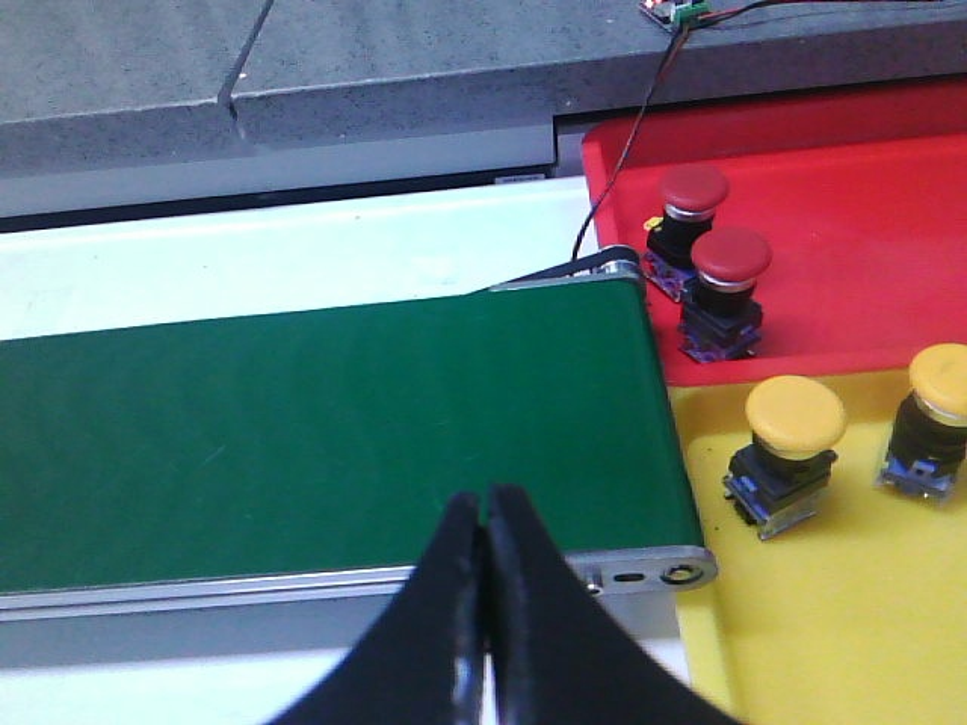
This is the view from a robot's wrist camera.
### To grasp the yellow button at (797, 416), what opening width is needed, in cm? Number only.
3.6

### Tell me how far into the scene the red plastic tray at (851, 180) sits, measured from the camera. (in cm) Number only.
50.7

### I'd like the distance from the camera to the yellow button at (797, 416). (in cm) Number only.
29.6

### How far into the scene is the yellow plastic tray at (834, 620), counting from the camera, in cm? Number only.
31.1

